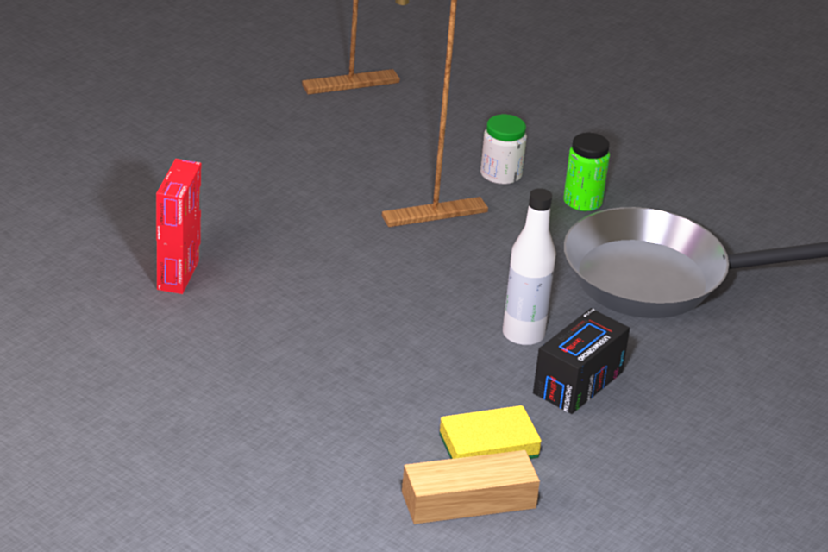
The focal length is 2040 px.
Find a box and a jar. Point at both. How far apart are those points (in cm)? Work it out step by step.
Box: pixel (178, 226), depth ~ 281.0 cm
Jar: pixel (504, 149), depth ~ 311.9 cm
Gap across the image ~ 47.8 cm
Depth gap = 311.9 - 281.0 = 30.9 cm
Distance = sqrt(gap across the image**2 + depth gap**2) = sqrt(47.8**2 + 30.9**2) = 56.9 cm
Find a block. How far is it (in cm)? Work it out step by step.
Pixel: (470, 486)
Edges: (403, 495), (537, 478)
Apparent size = sqrt((537 - 403)**2 + (495 - 478)**2) = 135 px
Physical size ~ 16.8 cm
Distance from the camera = focal length * physical size / apparent size = 2040 * 16.8 / 135 = 253.9 cm
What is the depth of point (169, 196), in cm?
278.4
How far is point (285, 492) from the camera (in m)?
2.56
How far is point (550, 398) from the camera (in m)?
2.73
